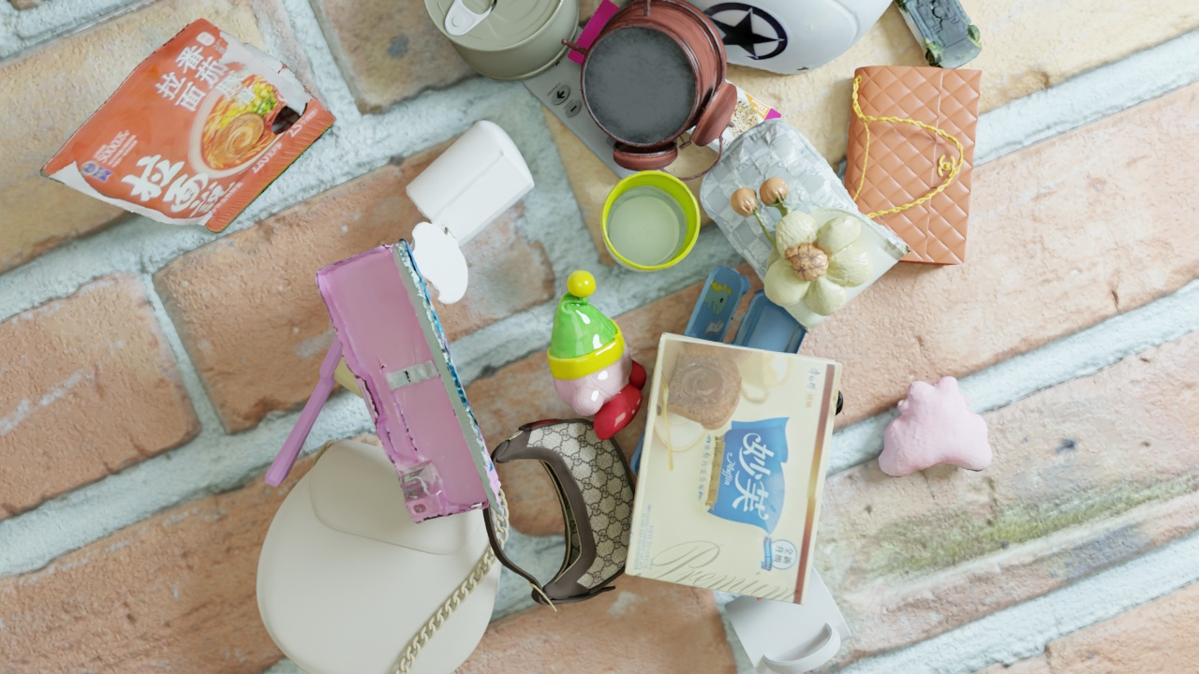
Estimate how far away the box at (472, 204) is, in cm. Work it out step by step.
Endpoints: (508, 135), (420, 273)
Actual size ≈ 14.3 cm
Size in pixels = √((508 - 420)² + (273 - 135)²) = 164 px
Focal length ≈ 860 px
Depth = focal length × actual size / size in pixels = 860 × 14.3 / 164 = 75.0 cm
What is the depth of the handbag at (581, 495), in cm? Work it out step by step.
Endpoints: (559, 419), (559, 602)
Actual size ≈ 16.4 cm
Size in pixels = 602 - 419 = 183 px
Depth = focal length × actual size / size in pixels = 860 × 16.4 / 183 = 77.1 cm
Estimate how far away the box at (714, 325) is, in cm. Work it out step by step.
Endpoints: (725, 266), (634, 475)
Actual size ≈ 21.1 cm
Size in pixels = √((725 - 634)² + (475 - 266)²) = 228 px
Depth = focal length × actual size / size in pixels = 860 × 21.1 / 228 = 79.6 cm
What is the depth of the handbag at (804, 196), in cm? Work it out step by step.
Endpoints: (725, 150), (860, 294)
Actual size ≈ 16.8 cm
Size in pixels = √((860 - 725)² + (294 - 150)²) = 197 px
Depth = focal length × actual size / size in pixels = 860 × 16.8 / 197 = 73.3 cm
